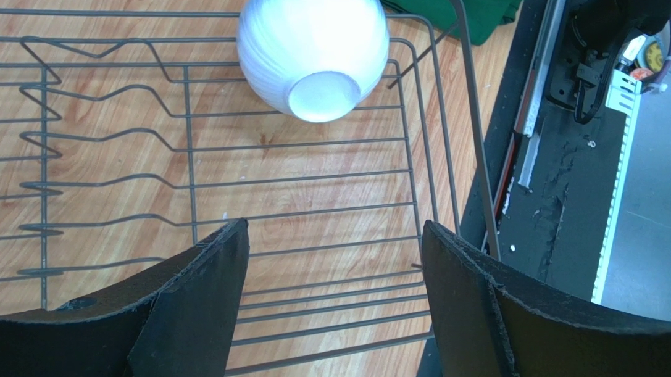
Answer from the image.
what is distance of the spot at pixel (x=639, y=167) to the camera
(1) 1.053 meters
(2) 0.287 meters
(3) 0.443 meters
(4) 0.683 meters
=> (3)
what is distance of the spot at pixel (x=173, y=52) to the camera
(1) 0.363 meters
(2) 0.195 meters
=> (1)
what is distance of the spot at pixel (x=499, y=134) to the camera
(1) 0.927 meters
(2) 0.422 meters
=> (2)
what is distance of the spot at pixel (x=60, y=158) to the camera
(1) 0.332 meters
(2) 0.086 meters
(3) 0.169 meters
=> (1)
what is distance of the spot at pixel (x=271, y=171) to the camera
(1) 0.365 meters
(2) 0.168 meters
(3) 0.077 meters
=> (1)
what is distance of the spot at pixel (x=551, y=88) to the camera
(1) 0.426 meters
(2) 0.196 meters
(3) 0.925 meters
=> (1)
